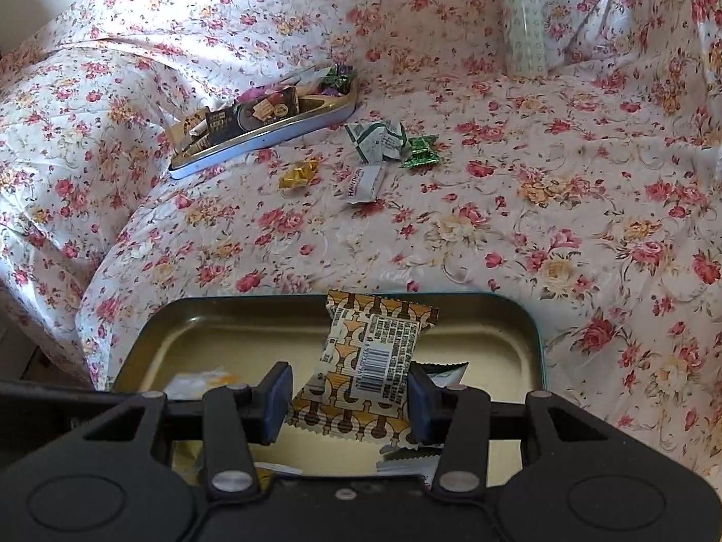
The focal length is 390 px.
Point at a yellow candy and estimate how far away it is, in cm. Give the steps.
Pixel: (297, 174)
Opposite edges: (281, 175), (316, 172)
Apparent size = sqrt((316 - 281)^2 + (175 - 172)^2) = 35 px
Actual size ≈ 3.8 cm
Distance = focal length * actual size / apparent size = 390 * 3.8 / 35 = 42.3 cm
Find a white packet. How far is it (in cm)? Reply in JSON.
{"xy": [362, 183], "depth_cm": 34.4}
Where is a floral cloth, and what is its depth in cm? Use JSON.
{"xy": [494, 225], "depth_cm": 27.7}
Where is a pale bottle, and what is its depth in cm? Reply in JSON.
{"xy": [522, 23], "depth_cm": 40.7}
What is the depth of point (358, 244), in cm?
31.3
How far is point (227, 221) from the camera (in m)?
0.400
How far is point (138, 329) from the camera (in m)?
0.335
